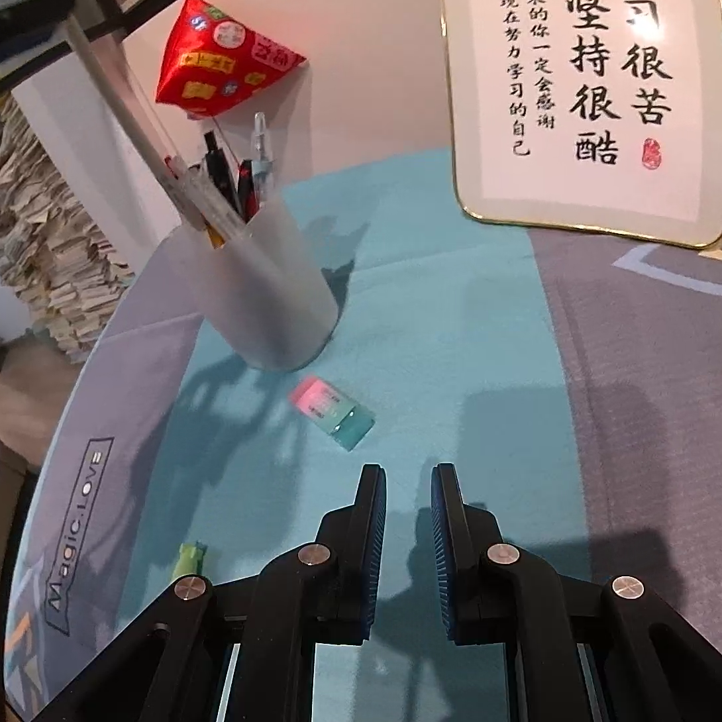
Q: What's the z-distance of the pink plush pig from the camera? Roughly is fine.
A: not found
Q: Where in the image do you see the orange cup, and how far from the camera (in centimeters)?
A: no orange cup in view
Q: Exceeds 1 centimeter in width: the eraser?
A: yes
